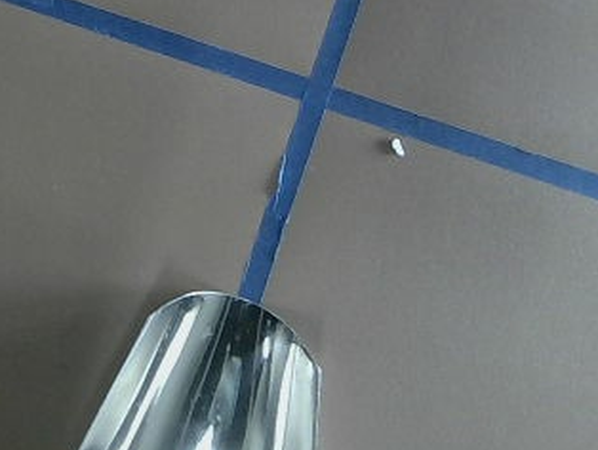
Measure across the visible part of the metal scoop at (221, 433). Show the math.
Physical span ≈ 8.8 cm
Edge pixels: (91, 425), (315, 440)
Apparent span = sqrt((315 - 91)^2 + (440 - 425)^2) = 225 px
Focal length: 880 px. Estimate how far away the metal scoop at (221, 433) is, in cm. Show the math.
Distance from the camera = focal length * physical span / apparent span = 880 * 8.8 / 225 = 34.4 cm
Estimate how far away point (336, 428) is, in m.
0.36
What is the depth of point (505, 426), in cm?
35.7
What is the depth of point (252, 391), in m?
0.34
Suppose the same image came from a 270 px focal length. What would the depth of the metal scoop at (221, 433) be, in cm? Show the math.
Distance from the camera = focal length * physical span / apparent span = 270 * 8.8 / 225 = 10.6 cm
